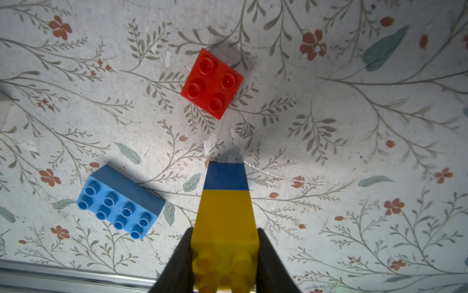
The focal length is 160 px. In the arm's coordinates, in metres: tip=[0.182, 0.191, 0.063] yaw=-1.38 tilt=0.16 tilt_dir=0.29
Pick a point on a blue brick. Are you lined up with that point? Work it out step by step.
Blue brick: at (121, 203)
Going straight down, the gripper lands at: (228, 236)
Gap right in the picture ≈ -0.092 m
Gap up in the picture ≈ -0.011 m, ignoring height (the point only appears above the landing spot because of the viewpoint)
Picture right, in the arm's axes = (cos(yaw), sin(yaw)) = (cos(-1.38), sin(-1.38)) = (0.190, -0.982)
Picture up, in the arm's axes = (-sin(yaw), cos(yaw)) = (0.982, 0.190)
Move = gap right · picture right + gap up · picture up = -0.092 · (0.190, -0.982) + (-0.011) · (0.982, 0.190) = (-0.028, 0.088) m
New position = tip + move = (0.182, 0.191) + (-0.028, 0.088) = (0.154, 0.279) m
Distance to move = √((-0.028)² + 0.088²) = 0.092 m
Lined up (within 0.02 m)? 0.092 ≥ 0.02, so no
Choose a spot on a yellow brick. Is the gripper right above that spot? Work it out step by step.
Yellow brick: at (225, 243)
Going straight down, the gripper lands at: (228, 236)
Gap right in the picture ≈ -0.001 m
Gap up in the picture ≈ 0.015 m, ignoring height (the point only appears below the landing spot because of the viewpoint)
Picture right, in the arm's axes = (cos(yaw), sin(yaw)) = (cos(-1.38), sin(-1.38)) = (0.190, -0.982)
Picture up, in the arm's axes = (-sin(yaw), cos(yaw)) = (0.982, 0.190)
Move = gap right · picture right + gap up · picture up = -0.001 · (0.190, -0.982) + 0.015 · (0.982, 0.190) = (0.015, 0.004) m
New position = tip + move = (0.182, 0.191) + (0.015, 0.004) = (0.197, 0.195) m
Distance to move = √(0.015² + 0.004²) = 0.016 m
Lined up (within 0.02 m)? 0.016 < 0.02, so yes
